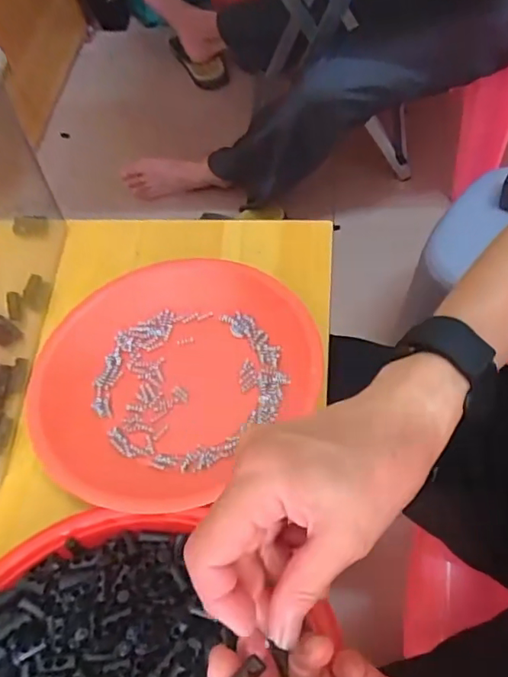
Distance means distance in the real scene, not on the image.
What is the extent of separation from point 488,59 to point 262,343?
0.737 metres

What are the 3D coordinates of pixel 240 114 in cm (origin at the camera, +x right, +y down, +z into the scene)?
(-0.8, -59.4, 151.0)

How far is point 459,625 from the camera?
42.7 centimetres

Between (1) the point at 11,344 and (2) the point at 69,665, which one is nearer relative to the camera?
(2) the point at 69,665

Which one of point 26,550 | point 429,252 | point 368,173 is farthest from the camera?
point 368,173

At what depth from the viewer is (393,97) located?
0.830 m

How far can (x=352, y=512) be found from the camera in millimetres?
217

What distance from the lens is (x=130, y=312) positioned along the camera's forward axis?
44.6cm

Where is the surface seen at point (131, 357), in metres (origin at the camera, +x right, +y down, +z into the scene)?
(-0.083, 0.017, 0.429)

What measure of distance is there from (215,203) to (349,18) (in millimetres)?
458

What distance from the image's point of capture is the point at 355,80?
0.794 m

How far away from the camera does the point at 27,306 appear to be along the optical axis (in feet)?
1.558

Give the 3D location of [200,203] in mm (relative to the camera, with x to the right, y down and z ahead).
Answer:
(-95, -293, 1256)

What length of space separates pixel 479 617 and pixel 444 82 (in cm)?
75.7

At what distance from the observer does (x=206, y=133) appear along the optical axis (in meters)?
1.607

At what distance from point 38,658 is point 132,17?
5.569 feet

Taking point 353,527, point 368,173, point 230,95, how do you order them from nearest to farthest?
point 353,527 < point 368,173 < point 230,95

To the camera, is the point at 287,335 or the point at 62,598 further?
the point at 287,335

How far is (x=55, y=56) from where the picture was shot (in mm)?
1436

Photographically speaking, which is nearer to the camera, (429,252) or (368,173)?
(429,252)

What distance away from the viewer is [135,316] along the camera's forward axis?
44.6cm

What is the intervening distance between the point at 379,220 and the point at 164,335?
81.4 centimetres

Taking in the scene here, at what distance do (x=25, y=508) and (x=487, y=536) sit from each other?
1.231 feet
